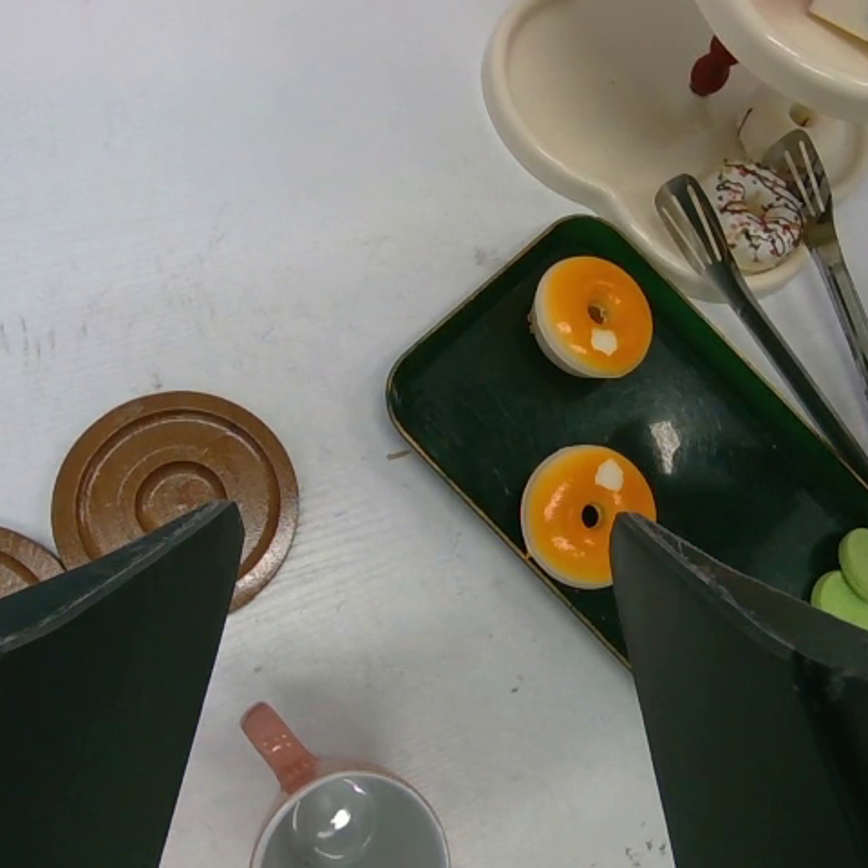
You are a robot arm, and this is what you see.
Q: If this photo were mirrored side-to-side, on which side of centre would the white sprinkled donut be: left or right?
A: left
Q: Which side edge, left or right, could the white sprinkled donut reach with the shorter sideways trip?
A: right
